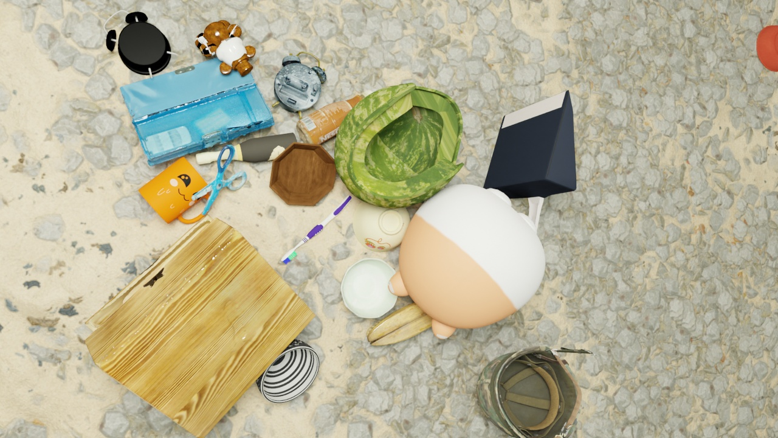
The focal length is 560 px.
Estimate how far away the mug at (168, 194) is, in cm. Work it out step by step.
Edges: (160, 172), (198, 220)
Physical size ≈ 11.0 cm
Size in pixels = √((198 - 160)² + (220 - 172)²) = 61 px
Depth = focal length · physical size / size in pixels = 560 · 11.0 / 61 = 101.0 cm
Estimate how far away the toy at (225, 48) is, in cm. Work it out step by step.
Edges: (207, 25), (251, 70)
Physical size ≈ 11.5 cm
Size in pixels = √((251 - 207)² + (70 - 25)²) = 63 px
Depth = focal length · physical size / size in pixels = 560 · 11.5 / 63 = 102.2 cm
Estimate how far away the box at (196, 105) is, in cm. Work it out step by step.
Edges: (134, 127), (256, 86)
Physical size ≈ 23.4 cm
Size in pixels = √((256 - 134)² + (127 - 86)²) = 129 px
Depth = focal length · physical size / size in pixels = 560 · 23.4 / 129 = 101.6 cm
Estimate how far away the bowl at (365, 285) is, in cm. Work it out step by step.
Edges: (369, 258), (369, 318)
Physical size ≈ 11.8 cm
Size in pixels = 318 - 258 = 60 px
Depth = focal length · physical size / size in pixels = 560 · 11.8 / 60 = 110.1 cm
